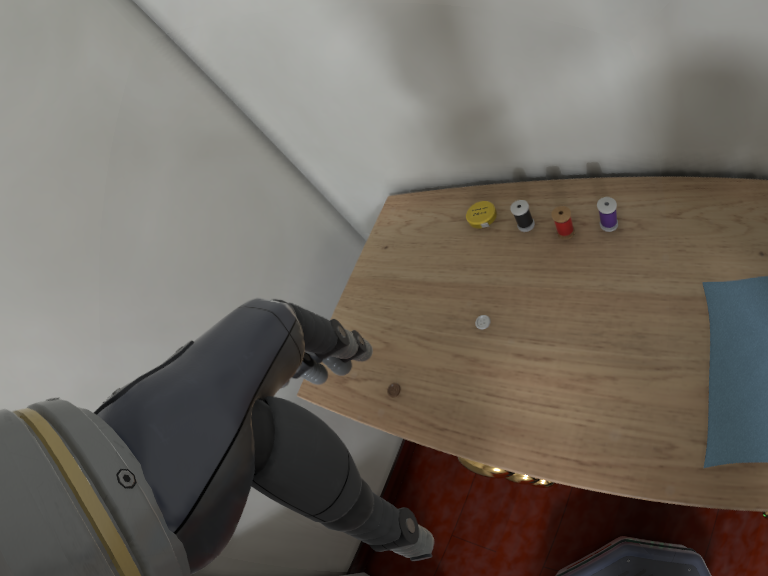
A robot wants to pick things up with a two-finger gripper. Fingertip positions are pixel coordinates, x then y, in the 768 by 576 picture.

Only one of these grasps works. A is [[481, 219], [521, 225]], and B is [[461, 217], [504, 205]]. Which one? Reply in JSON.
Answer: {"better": "B", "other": "finger_hits_object"}

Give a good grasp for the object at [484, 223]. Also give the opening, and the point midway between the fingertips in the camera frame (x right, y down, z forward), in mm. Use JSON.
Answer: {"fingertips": [[464, 226], [502, 207]], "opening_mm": 72, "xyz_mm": [164, -118, 578]}

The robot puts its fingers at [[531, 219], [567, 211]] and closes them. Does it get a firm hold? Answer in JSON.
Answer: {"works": false, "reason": "slips"}

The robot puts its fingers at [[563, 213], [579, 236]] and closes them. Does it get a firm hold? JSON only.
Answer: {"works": true}

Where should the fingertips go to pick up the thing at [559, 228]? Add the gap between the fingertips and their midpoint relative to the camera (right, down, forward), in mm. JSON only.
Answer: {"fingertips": [[549, 231], [580, 223]], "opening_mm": 47, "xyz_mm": [258, -86, 468]}

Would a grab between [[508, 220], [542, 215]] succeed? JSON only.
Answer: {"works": true}

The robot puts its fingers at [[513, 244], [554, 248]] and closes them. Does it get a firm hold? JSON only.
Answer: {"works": false, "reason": "misses"}

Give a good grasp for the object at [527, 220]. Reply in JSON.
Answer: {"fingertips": [[510, 225], [539, 215]]}

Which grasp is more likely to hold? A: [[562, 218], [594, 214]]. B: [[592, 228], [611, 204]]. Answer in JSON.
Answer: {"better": "B", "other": "finger_hits_object"}

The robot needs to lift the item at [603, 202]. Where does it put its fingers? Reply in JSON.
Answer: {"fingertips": [[592, 220], [624, 218]]}

